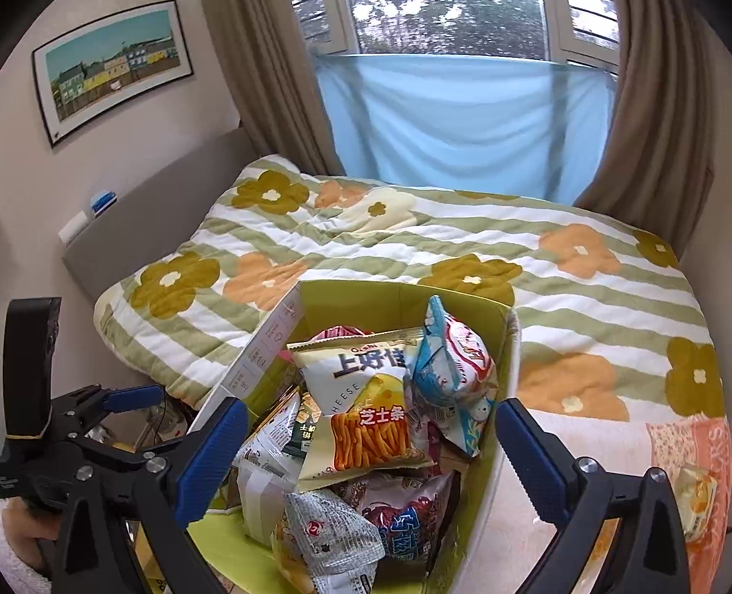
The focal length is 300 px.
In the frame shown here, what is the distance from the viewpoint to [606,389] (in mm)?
448

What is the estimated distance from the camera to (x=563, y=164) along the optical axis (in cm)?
104.8

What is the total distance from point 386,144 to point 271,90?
2.124ft

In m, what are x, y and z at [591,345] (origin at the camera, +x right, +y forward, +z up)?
(0.520, 0.528, -0.102)

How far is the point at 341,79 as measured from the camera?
3.863ft

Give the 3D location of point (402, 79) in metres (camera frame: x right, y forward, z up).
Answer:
(0.163, 1.091, 1.016)

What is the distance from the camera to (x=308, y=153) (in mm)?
1363

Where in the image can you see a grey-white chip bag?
[330, 543]

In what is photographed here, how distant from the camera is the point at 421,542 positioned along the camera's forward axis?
16.2cm

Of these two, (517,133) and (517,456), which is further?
(517,133)

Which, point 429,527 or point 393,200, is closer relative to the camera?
point 429,527

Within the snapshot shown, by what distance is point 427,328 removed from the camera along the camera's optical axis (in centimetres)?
24.9

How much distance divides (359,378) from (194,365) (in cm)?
65.1

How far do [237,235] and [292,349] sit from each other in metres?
0.856

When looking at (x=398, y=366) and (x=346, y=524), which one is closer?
(x=346, y=524)

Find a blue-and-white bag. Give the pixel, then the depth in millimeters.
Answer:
(451, 370), 210 millimeters

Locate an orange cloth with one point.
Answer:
(706, 447)

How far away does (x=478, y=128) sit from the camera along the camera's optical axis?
1.127m

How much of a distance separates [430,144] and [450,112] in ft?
0.645

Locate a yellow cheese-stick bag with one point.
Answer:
(364, 399)

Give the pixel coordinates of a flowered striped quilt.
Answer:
(417, 240)

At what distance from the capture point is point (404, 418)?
0.655ft
